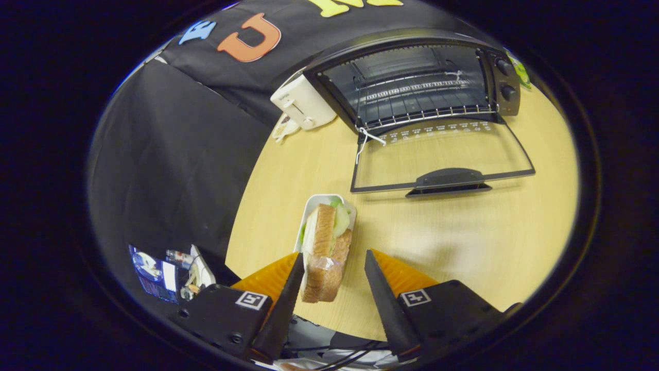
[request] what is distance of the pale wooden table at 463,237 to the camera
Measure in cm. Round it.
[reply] 15 cm.
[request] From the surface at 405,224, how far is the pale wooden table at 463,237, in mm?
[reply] 86 mm.
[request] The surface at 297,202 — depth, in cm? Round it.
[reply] 34 cm.
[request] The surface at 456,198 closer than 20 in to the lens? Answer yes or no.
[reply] Yes.
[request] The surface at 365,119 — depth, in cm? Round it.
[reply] 29 cm.
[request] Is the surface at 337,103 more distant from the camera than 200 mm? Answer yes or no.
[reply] Yes.
